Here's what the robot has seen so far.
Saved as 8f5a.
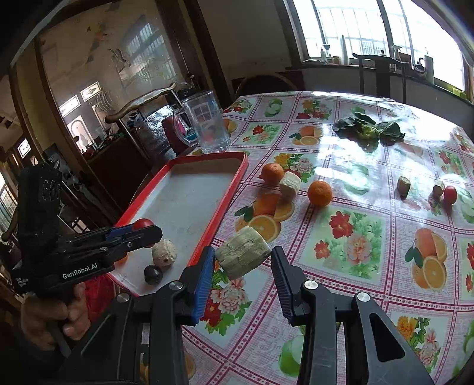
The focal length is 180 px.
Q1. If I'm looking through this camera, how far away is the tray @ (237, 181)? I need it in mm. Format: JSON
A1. {"answer_mm": 299}

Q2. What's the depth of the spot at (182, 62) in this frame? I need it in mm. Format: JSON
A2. {"answer_mm": 1299}

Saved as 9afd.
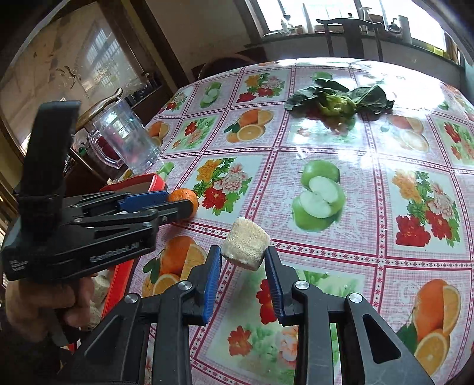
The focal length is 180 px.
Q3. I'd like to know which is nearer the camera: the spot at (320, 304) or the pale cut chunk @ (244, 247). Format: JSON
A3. {"answer": "spot at (320, 304)"}

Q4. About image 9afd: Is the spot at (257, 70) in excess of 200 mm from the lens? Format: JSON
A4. {"answer": true}

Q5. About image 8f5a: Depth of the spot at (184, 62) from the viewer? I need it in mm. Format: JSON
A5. {"answer_mm": 1291}

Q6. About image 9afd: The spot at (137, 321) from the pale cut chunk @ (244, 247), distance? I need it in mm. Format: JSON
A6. {"answer_mm": 81}

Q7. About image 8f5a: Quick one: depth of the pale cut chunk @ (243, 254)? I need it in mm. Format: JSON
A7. {"answer_mm": 115}

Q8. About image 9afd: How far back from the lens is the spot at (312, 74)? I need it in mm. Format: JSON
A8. {"answer_mm": 278}

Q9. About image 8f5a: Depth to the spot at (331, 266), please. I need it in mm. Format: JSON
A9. {"answer_mm": 178}

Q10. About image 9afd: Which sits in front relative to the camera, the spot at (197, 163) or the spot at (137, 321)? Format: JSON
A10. {"answer": "spot at (137, 321)"}

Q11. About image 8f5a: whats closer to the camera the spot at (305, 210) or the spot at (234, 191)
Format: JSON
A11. {"answer": "spot at (305, 210)"}

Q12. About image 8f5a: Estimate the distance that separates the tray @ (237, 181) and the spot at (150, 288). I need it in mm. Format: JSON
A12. {"answer_mm": 215}

